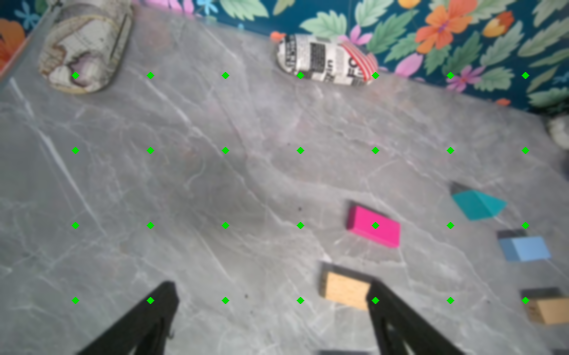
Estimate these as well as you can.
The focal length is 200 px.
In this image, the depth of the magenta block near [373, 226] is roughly 0.24 m.
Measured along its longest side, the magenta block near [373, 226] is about 0.06 m.
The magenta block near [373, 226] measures 0.03 m across.
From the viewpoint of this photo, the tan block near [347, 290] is 0.20 m away.
